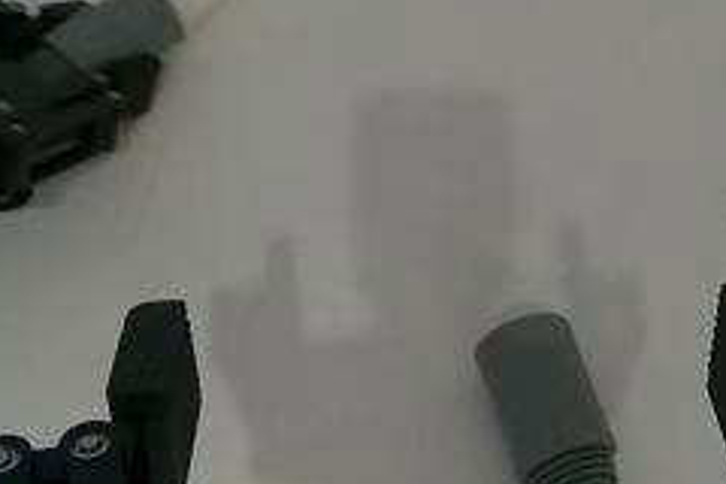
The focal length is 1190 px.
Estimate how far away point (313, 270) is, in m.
0.36
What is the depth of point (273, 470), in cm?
33.5
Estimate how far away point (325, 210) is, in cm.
37.1
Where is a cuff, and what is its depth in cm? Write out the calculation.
Position in the image: (527, 376)
Endpoints: (496, 410), (587, 377)
Apparent size = √((587 − 496)² + (410 − 377)²) = 97 px
True size ≈ 2.7 cm
Depth = focal length × true size ÷ apparent size = 1190 × 2.7 ÷ 97 = 33.1 cm
